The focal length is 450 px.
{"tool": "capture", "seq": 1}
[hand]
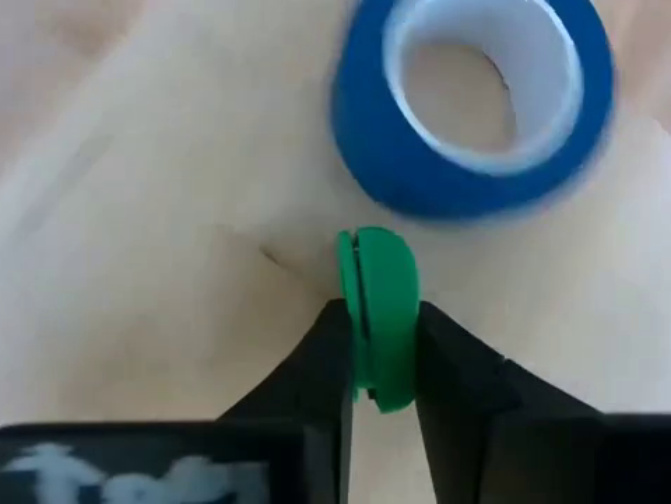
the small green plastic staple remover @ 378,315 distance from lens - 0.09 m
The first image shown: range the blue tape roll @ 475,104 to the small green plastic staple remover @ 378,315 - 0.06 m
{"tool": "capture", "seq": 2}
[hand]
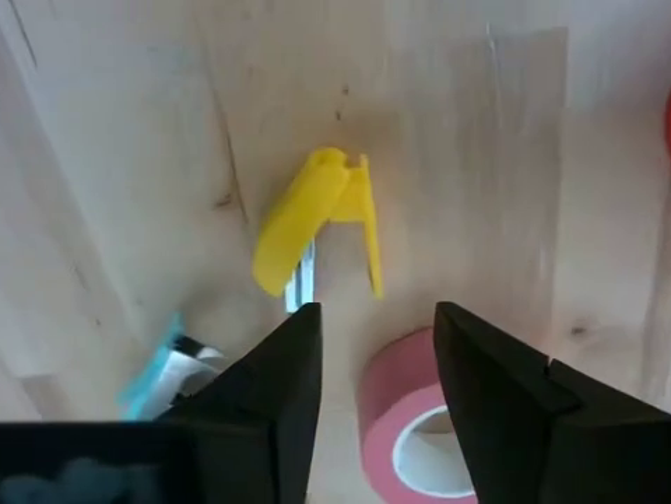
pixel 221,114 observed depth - 0.12 m
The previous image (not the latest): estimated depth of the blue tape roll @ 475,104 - 0.11 m
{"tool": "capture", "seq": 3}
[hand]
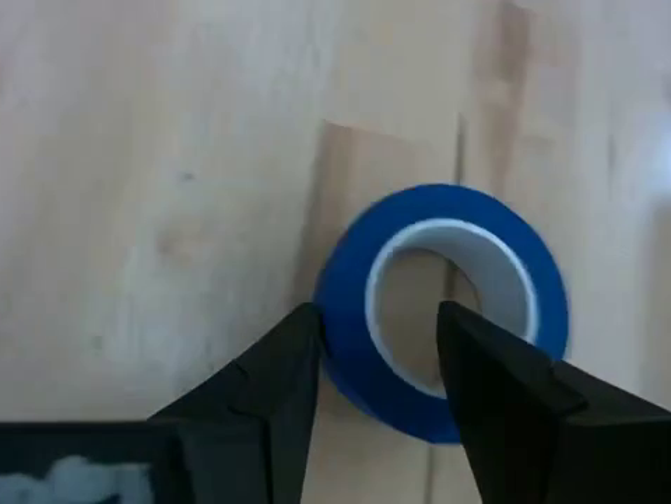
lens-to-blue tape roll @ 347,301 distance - 0.11 m
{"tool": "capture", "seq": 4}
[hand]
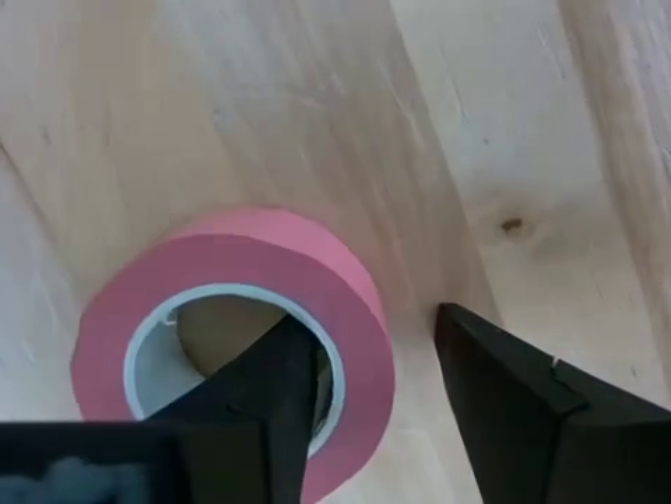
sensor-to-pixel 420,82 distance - 0.09 m
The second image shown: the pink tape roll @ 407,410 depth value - 0.13 m
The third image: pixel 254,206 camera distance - 0.13 m
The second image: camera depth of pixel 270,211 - 0.13 m
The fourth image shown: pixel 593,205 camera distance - 0.10 m
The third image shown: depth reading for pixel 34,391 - 0.11 m
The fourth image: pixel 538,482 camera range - 0.07 m
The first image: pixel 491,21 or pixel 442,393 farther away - pixel 491,21
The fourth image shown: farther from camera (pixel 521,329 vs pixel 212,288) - pixel 521,329
